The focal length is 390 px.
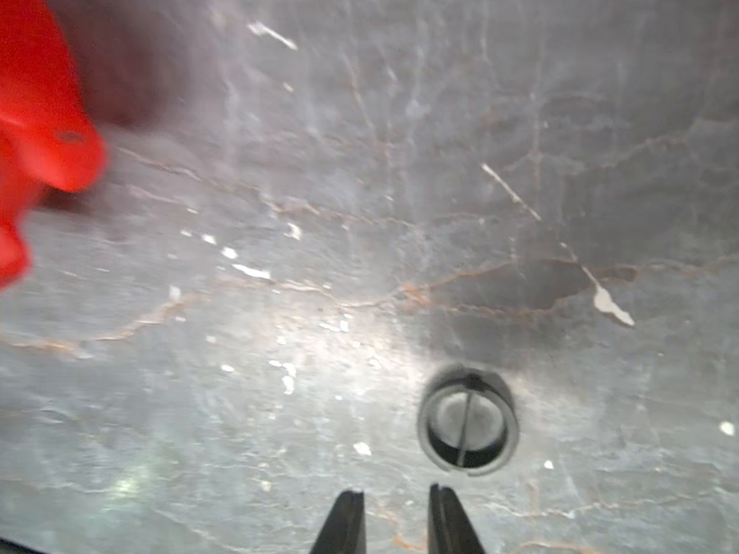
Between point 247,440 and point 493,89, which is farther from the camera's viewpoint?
point 247,440

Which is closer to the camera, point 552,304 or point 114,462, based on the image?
point 552,304

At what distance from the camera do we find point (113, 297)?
6.54 inches

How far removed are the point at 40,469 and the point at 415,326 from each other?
206 millimetres

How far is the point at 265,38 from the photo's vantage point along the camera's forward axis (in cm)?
12.7

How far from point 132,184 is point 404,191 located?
0.338 feet

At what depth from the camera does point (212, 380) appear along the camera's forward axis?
0.536 feet

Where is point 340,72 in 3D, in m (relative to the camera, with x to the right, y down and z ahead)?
(-0.009, -0.060, 0.124)

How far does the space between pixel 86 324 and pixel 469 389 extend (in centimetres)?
16.2

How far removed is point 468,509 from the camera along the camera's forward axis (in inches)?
5.82

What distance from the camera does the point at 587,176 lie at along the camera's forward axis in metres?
0.112

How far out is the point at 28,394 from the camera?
191 millimetres

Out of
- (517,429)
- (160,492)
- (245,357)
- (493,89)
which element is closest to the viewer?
(493,89)

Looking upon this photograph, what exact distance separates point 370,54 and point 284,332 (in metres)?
0.095

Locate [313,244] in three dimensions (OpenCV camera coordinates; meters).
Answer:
(-0.019, -0.011, 0.139)

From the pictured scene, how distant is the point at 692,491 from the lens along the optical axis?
0.410 ft

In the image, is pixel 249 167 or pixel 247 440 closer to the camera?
pixel 249 167

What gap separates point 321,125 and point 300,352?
77 mm

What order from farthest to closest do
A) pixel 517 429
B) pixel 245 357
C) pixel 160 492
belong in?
pixel 160 492 → pixel 245 357 → pixel 517 429

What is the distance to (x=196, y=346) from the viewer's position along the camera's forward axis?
0.529 ft

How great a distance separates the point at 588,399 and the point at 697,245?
0.185ft

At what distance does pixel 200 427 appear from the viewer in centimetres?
17.1

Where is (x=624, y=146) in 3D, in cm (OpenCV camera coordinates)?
(7.5, -3.6, 10.8)
